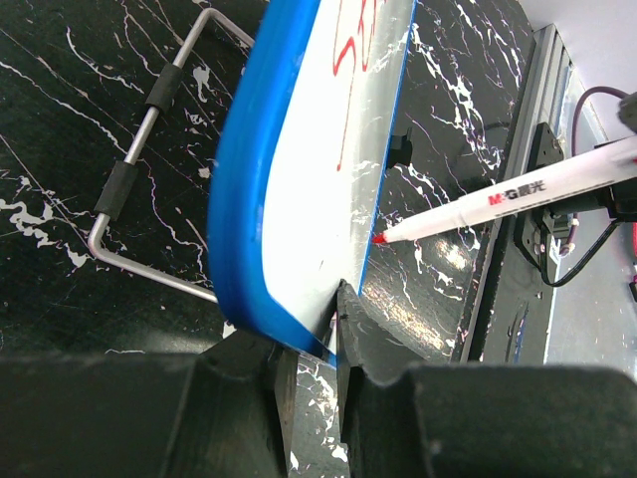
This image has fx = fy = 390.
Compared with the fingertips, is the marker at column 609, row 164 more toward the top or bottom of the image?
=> top
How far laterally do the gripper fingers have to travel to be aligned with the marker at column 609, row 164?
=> right: 8.1cm
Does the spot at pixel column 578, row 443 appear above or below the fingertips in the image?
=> below
